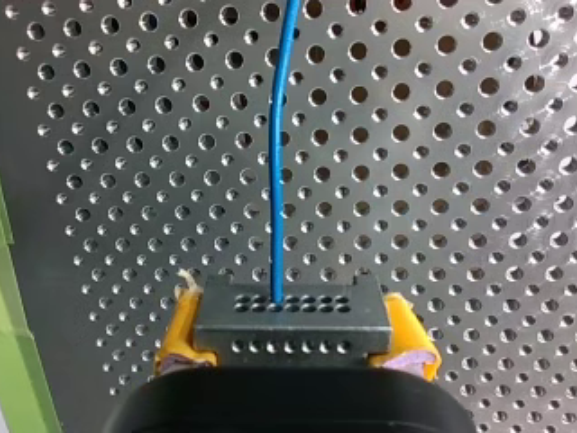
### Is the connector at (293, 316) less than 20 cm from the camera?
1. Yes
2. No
1

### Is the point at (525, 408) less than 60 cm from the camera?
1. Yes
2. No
1

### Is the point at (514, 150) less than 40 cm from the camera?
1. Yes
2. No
1

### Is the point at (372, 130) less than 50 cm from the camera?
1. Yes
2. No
1

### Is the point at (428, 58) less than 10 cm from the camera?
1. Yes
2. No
2

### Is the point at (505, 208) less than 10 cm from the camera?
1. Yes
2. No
2

